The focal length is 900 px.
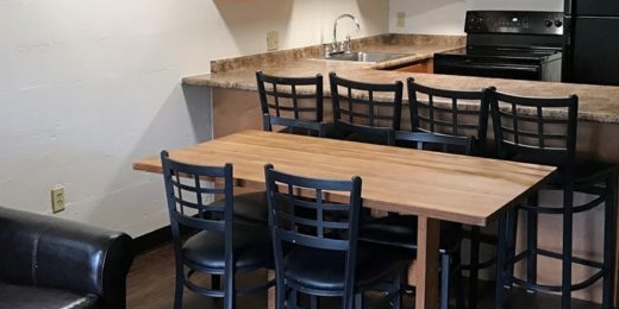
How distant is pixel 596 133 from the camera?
3814 mm

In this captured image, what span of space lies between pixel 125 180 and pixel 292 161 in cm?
138

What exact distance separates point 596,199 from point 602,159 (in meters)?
0.21

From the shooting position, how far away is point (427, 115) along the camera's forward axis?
4.07 m

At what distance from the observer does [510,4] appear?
6.19 m

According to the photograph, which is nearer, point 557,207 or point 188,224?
point 188,224

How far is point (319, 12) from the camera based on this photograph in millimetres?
5823

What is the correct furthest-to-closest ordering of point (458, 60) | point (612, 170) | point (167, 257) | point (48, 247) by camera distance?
point (458, 60) → point (167, 257) → point (612, 170) → point (48, 247)

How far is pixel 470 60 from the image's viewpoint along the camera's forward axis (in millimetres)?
5779

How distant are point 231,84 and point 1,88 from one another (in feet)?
4.15

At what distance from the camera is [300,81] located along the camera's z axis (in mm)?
4120

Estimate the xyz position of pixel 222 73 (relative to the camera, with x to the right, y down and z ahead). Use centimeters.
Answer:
(-48, -45, 497)

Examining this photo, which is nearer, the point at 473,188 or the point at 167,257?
the point at 473,188

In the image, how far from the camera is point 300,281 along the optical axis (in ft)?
9.81

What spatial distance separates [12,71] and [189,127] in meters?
1.24

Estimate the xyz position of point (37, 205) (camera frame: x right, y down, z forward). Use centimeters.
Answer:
(-120, 22, 400)

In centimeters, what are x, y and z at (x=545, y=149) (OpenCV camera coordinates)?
(92, -2, 352)

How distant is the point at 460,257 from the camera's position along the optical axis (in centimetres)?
370

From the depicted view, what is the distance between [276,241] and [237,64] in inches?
89.8

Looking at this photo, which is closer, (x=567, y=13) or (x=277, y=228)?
(x=277, y=228)

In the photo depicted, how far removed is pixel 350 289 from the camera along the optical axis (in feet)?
9.56

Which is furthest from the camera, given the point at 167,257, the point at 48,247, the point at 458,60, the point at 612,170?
the point at 458,60

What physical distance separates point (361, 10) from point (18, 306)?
4.05m
